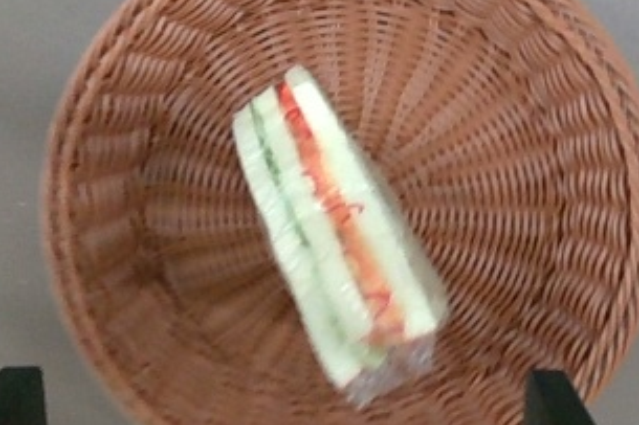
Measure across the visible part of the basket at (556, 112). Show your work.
Physical size ≈ 28.7 cm
Opposite edges: (119, 399), (583, 11)
Size in pixels = √((583 − 119)² + (399 − 11)²) = 605 px
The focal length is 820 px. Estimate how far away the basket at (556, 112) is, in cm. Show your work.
Depth = focal length × physical size ÷ size in pixels = 820 × 28.7 ÷ 605 = 38.9 cm
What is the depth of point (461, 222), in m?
0.42
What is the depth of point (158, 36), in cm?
38.3
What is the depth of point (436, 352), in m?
0.43
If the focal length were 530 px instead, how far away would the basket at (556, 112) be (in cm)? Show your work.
Depth = focal length × physical size ÷ size in pixels = 530 × 28.7 ÷ 605 = 25.1 cm
